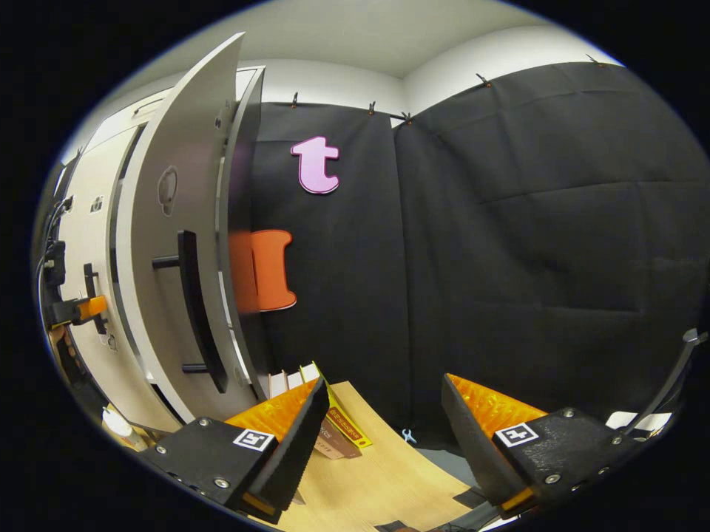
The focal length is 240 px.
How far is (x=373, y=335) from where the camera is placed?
1.091 metres

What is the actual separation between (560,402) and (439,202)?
3.483ft

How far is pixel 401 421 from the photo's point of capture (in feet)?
3.555

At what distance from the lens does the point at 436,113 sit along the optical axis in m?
0.931

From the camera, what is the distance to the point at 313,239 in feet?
3.119

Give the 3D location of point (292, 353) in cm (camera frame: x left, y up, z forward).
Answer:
(26.9, -41.0, 90.8)

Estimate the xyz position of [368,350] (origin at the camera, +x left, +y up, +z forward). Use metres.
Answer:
(-0.059, -0.461, 1.075)

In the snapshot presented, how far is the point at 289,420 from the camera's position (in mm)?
94

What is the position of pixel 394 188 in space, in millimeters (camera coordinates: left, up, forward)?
(-203, 474, 1192)

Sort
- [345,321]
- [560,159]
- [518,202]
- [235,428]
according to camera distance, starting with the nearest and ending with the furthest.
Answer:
[235,428], [560,159], [518,202], [345,321]

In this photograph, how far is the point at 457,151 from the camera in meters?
0.856

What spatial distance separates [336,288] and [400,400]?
85.5 cm

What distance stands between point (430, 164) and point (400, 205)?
29.4 centimetres

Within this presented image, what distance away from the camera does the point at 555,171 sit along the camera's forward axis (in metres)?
0.488

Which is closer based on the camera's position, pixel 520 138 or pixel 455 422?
pixel 455 422

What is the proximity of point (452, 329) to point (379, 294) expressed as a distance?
15.44 inches

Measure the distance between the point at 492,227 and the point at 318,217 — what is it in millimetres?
684

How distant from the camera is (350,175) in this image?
40.66 inches

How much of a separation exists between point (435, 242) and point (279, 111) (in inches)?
39.53

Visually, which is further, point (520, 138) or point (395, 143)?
point (395, 143)

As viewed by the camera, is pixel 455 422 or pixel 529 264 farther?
pixel 529 264

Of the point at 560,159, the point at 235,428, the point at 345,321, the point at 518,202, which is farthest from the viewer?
the point at 345,321

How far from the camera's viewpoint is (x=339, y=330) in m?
1.011
